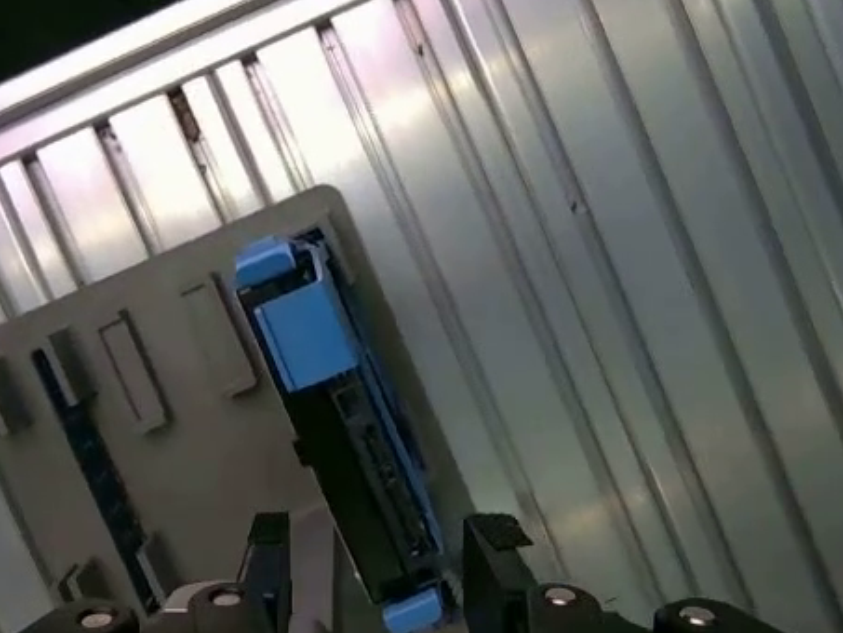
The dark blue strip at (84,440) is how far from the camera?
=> roughly 346 millimeters
